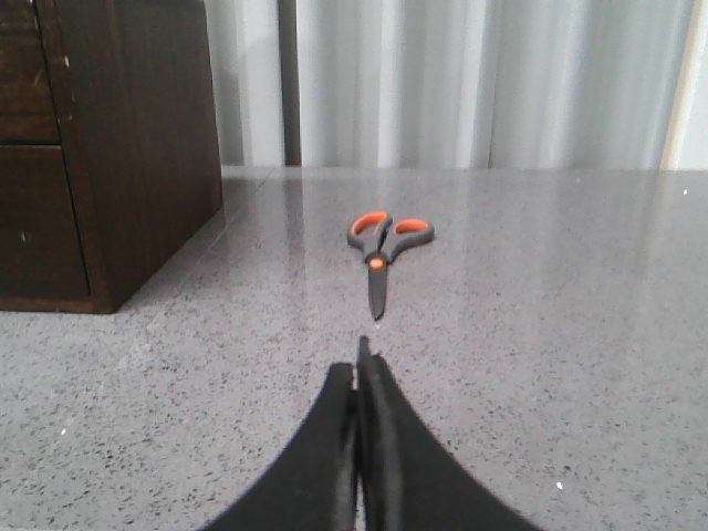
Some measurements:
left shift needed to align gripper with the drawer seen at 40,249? Yes
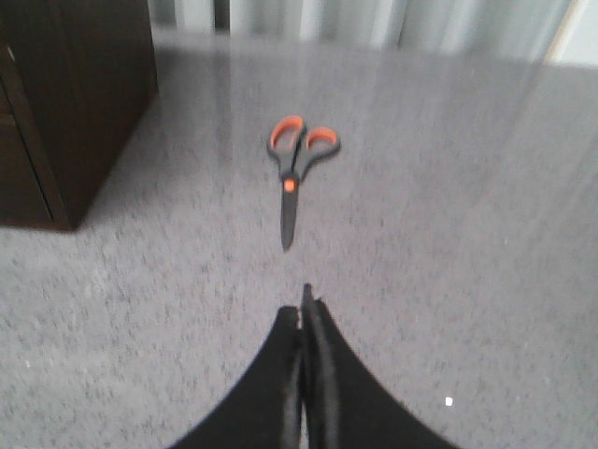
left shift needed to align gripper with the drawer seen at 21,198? Yes
